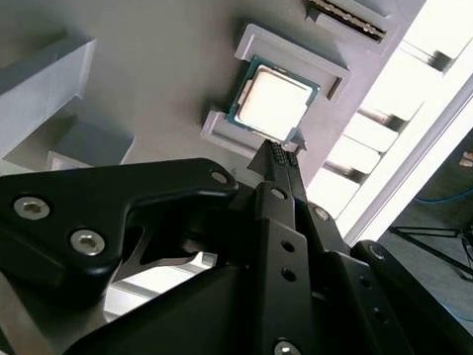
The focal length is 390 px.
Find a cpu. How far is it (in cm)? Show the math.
Position in the image: (274, 103)
Edge pixels: (240, 87), (302, 117)
Apparent size = √((302 - 240)² + (117 - 87)²) = 69 px
Real size ≈ 3.6 cm
Distance = focal length × real size / apparent size = 390 × 3.6 / 69 = 20.3 cm
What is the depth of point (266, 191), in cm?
12.1
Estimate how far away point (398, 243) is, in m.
1.374
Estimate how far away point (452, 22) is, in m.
0.199
